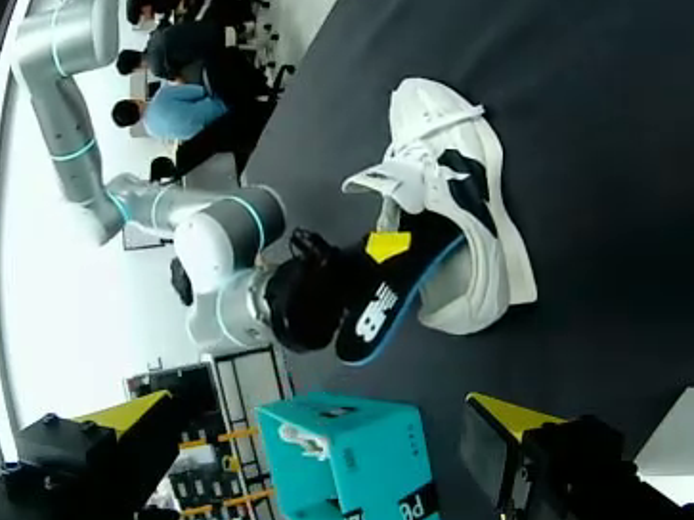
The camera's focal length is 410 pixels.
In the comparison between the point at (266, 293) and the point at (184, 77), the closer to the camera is the point at (266, 293).
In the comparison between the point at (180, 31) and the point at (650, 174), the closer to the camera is the point at (650, 174).
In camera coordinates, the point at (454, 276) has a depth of 15.6 inches.
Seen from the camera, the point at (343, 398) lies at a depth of 29.7 inches.
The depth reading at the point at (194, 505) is 94.5 inches.
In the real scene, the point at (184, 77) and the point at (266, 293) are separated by 105.8 inches, point to point.
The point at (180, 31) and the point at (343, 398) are 111.6 inches apart.
